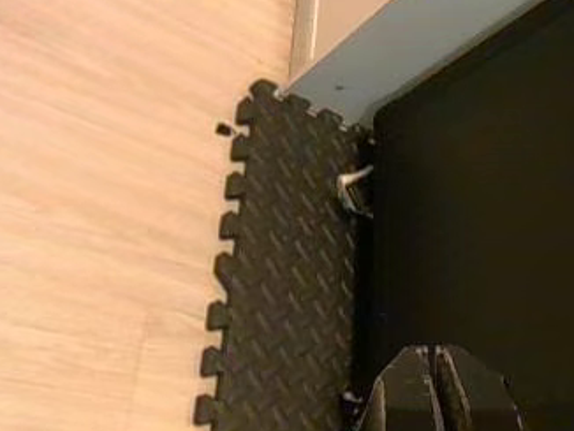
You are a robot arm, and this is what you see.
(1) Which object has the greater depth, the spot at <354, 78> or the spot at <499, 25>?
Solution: the spot at <354, 78>
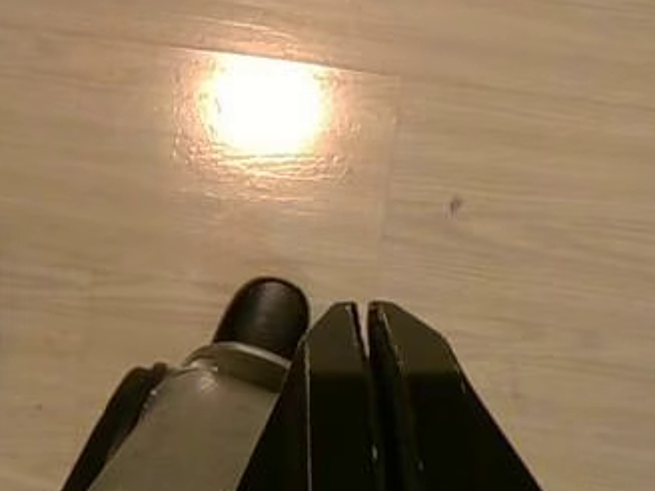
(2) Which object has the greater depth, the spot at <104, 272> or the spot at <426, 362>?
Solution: the spot at <104, 272>
